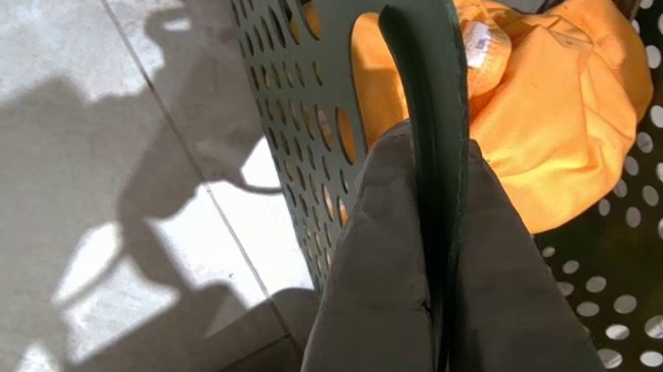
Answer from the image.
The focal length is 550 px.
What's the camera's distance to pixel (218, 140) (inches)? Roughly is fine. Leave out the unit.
19

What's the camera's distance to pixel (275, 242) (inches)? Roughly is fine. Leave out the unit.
20

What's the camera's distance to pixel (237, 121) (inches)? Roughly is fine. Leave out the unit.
19

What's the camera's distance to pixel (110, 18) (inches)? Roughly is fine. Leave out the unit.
17

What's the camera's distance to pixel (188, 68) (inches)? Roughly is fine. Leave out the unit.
18

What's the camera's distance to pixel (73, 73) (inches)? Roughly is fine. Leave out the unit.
18

